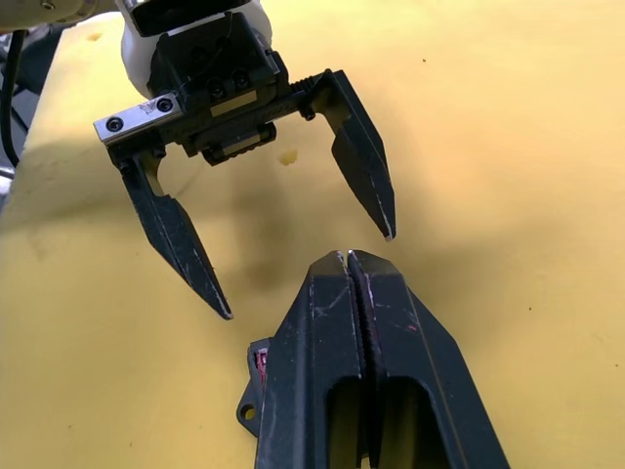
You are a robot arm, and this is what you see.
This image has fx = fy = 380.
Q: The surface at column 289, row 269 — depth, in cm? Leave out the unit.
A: 18.4
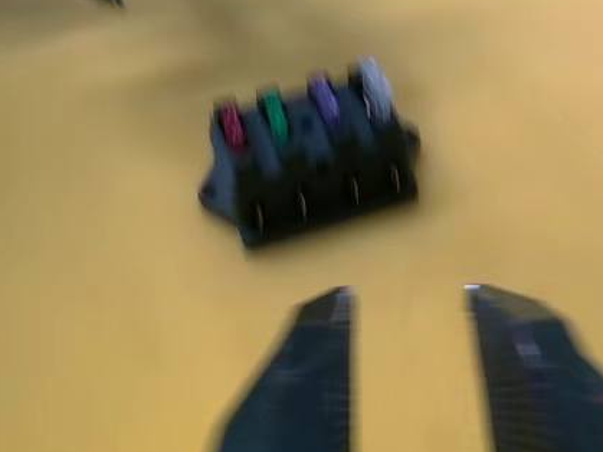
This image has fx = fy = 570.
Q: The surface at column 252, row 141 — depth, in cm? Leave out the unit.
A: 18.9
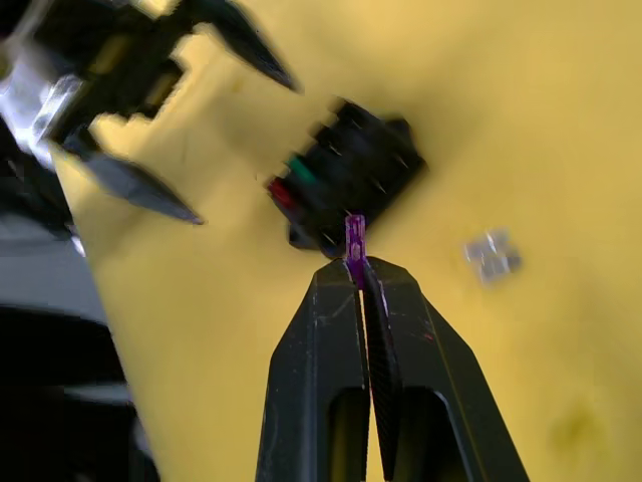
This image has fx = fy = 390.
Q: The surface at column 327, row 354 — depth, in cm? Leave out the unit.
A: 6.2
